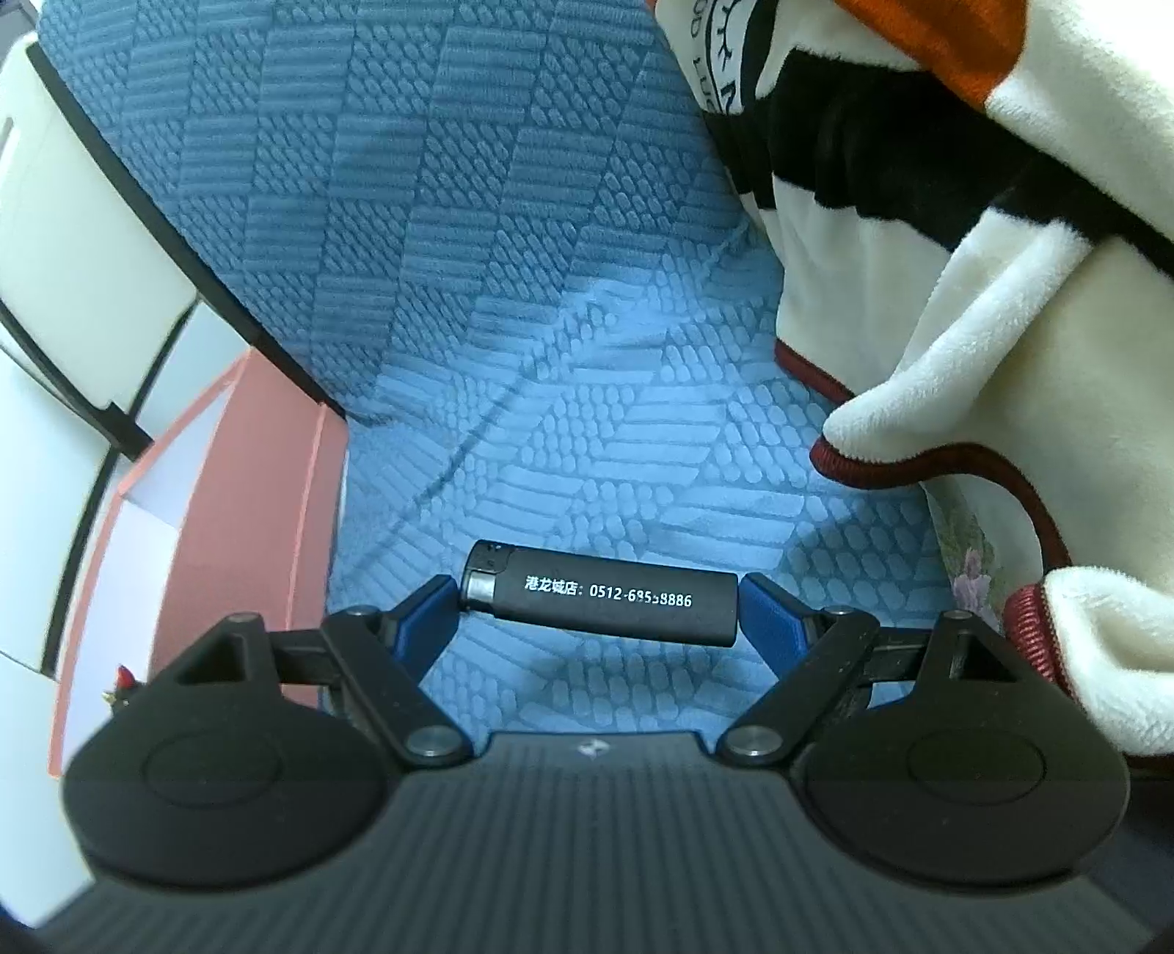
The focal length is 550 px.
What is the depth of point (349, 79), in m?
0.25
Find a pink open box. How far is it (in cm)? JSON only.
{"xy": [221, 529], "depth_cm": 27.5}
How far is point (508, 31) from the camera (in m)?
0.24
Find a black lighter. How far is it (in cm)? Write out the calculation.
Location: (602, 599)
Opposite edges: (461, 577), (738, 613)
Size in pixels = sqrt((738 - 461)^2 + (613 - 577)^2) = 279 px
Actual size ≈ 7.0 cm
Distance = focal length * actual size / size in pixels = 550 * 7.0 / 279 = 13.8 cm
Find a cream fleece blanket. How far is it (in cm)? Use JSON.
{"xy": [991, 331], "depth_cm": 9.4}
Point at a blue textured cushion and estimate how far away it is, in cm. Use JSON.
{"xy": [514, 331], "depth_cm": 38.6}
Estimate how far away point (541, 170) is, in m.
0.32
